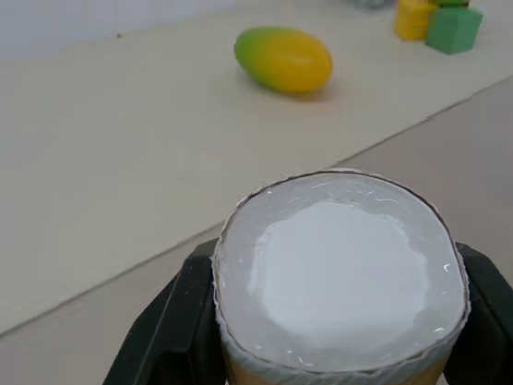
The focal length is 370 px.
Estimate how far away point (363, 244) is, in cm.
7.4
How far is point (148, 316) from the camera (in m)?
0.07
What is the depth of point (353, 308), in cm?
6.5
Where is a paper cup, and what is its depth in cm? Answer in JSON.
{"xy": [327, 359], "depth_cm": 5.9}
